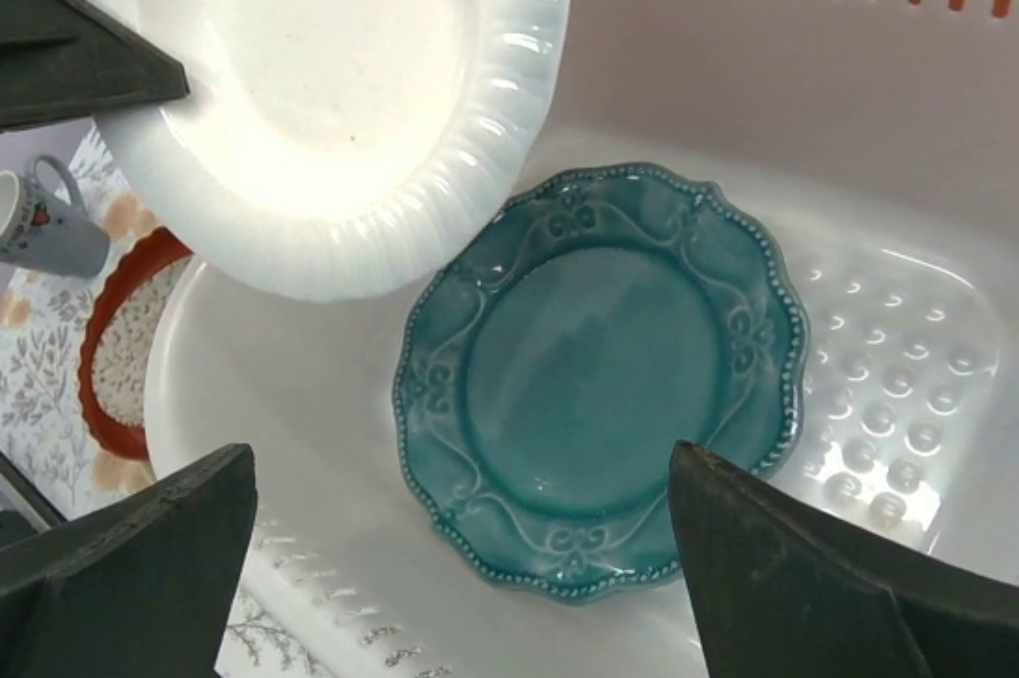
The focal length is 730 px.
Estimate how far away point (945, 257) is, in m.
0.314
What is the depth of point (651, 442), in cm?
32.1
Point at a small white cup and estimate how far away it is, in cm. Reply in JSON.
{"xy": [17, 224], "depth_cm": 54.4}
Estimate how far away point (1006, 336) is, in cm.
29.5
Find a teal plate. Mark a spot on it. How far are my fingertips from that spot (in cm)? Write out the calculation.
Where the fingertips would meet: pixel (461, 462), depth ≈ 14.9 cm
Teal plate: pixel (623, 321), depth ≈ 34.4 cm
Ahead = object depth − fingertip depth = 34.4 − 14.9 = 19.5 cm
Right of the fingertips ≈ 7.4 cm
Down from the fingertips ≈ -4.1 cm
Straight-line distance = √(ahead² + right² + down²) = √(19.5² + 7.4² + (-4.1)²) = 21.3 cm
